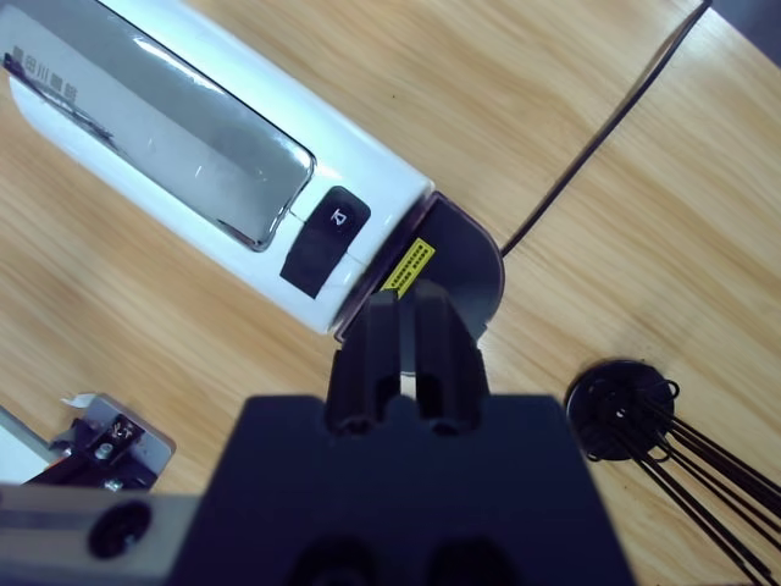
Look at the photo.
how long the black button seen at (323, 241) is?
4.7 cm
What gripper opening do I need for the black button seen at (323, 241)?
2.0 cm
